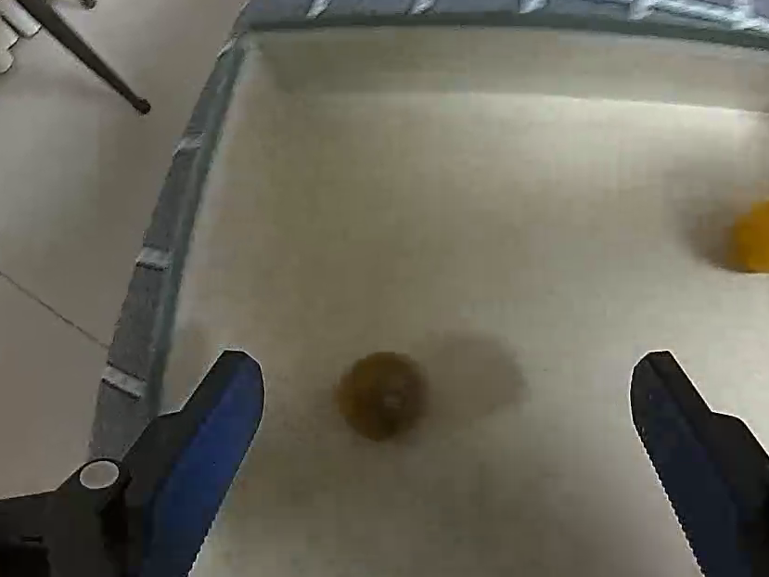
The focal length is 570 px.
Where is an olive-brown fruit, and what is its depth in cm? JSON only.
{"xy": [384, 394], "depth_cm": 12.9}
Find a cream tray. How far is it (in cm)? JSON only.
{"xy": [531, 91], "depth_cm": 17.7}
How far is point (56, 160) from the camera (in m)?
0.903
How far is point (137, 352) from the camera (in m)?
0.164
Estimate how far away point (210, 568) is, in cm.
13.1
